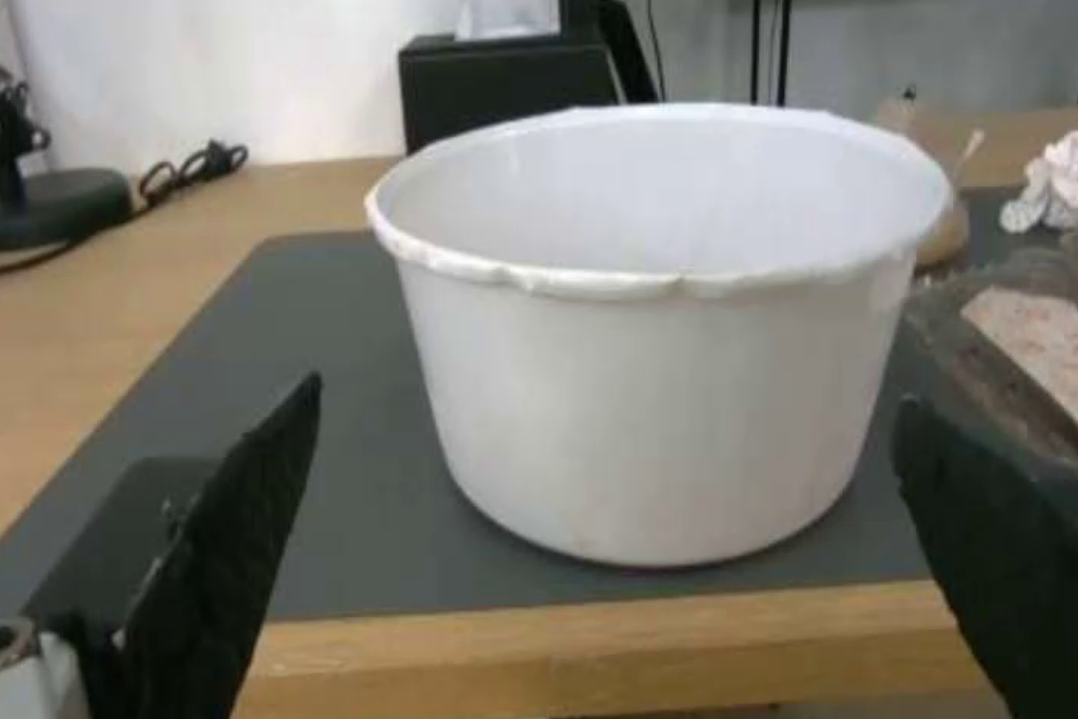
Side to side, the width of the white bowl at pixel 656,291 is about 176 mm.
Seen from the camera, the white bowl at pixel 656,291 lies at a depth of 226 mm.
